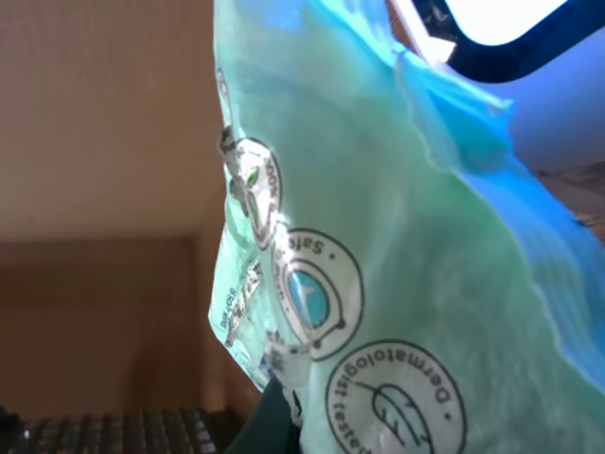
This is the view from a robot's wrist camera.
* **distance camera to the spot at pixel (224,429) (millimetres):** 495
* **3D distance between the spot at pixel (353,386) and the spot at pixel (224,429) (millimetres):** 496
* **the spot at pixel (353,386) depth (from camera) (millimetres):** 62
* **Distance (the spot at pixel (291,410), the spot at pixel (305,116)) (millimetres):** 52
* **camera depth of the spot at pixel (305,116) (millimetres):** 78
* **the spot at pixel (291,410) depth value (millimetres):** 67
